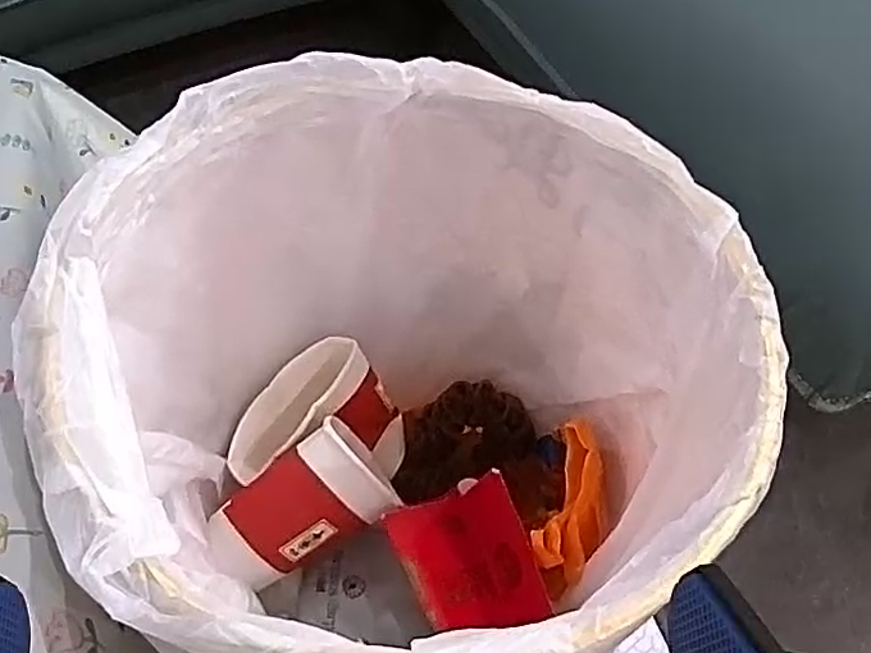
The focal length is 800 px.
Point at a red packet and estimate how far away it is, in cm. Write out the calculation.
Location: (475, 565)
Endpoints: (417, 586), (530, 539)
Span in pixels = √((530 − 417)² + (586 − 539)²) = 122 px
True span ≈ 5.7 cm
Distance = focal length × true span / span in pixels = 800 × 5.7 / 122 = 37.4 cm
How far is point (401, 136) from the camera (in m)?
0.331
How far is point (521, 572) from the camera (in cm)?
34.9
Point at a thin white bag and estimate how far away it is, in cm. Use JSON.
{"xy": [437, 219], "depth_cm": 36.5}
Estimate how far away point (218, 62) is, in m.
1.093
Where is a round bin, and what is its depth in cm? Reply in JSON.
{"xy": [757, 398], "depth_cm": 22.2}
